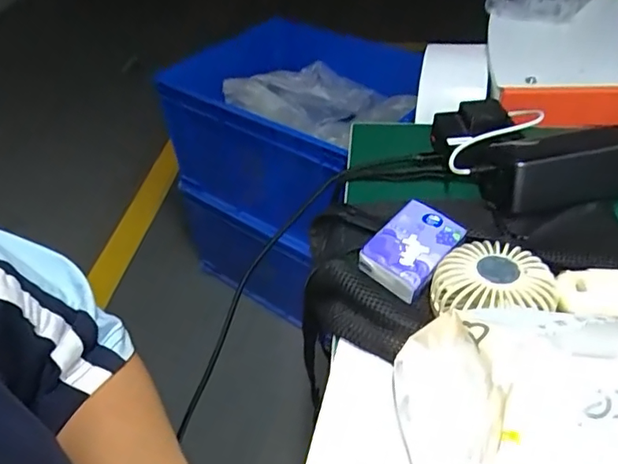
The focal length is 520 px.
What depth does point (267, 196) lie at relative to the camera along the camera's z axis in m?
1.138

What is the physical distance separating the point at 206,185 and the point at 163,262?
383mm

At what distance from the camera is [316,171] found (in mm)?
971

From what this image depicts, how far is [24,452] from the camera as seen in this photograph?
0.210 metres

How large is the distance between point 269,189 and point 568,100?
633mm

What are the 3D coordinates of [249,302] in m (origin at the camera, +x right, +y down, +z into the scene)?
(-0.159, 0.187, 1.392)

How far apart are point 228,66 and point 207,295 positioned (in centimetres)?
63.7

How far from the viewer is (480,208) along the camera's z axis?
19.65 inches

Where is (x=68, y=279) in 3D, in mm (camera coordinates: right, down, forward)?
(-148, 29, 322)

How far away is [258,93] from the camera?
1.224m

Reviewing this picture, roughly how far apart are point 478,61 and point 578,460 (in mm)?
588

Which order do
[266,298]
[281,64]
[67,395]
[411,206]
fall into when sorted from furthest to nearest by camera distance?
[266,298] → [281,64] → [411,206] → [67,395]

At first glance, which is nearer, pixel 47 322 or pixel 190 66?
pixel 47 322

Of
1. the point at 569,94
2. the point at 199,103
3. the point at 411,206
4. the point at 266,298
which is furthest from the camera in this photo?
the point at 266,298

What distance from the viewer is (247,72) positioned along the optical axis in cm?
122.2

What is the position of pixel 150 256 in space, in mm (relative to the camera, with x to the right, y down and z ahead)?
(-463, 72, 1528)

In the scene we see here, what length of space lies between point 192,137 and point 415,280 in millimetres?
893

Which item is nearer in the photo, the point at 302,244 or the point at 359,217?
the point at 359,217

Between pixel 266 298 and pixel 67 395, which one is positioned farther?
pixel 266 298

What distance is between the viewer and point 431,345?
334mm

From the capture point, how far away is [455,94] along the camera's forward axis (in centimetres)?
78.2

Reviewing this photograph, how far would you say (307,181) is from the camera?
1014 mm

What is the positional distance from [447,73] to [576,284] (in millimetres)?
453
